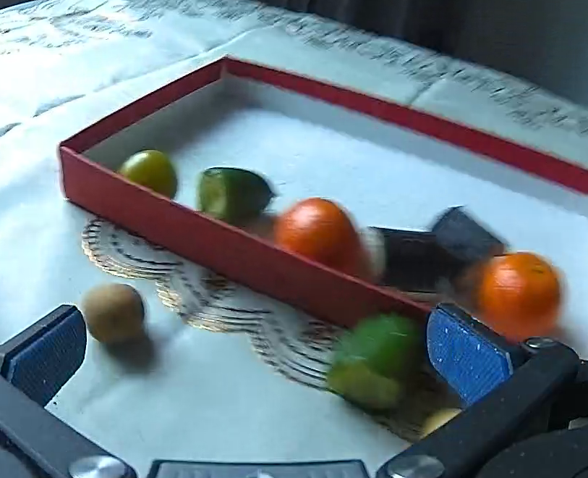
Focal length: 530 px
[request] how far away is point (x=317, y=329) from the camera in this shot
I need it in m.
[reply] Around 0.243 metres
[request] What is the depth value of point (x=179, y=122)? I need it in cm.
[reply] Around 36.6 centimetres
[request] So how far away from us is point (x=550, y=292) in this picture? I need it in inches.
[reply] Around 9.3 inches
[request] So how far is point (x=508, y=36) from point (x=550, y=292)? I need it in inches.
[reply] Around 43.4 inches
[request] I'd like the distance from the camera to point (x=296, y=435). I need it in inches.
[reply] Around 7.8 inches
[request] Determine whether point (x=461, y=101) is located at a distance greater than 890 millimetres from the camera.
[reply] Nope
